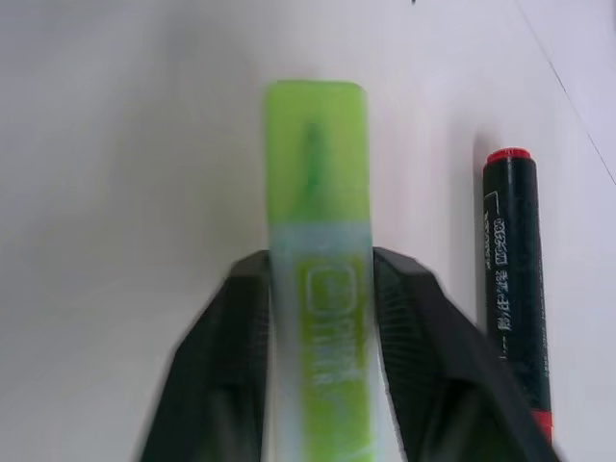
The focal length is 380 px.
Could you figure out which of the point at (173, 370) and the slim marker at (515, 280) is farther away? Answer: slim marker at (515, 280)
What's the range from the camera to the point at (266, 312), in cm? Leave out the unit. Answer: 7.6
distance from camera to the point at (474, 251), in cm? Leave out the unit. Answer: 15.5
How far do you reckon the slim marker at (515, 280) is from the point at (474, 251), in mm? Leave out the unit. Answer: 18
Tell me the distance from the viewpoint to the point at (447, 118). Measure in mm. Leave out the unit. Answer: 162
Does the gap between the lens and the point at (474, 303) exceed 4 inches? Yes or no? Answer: yes
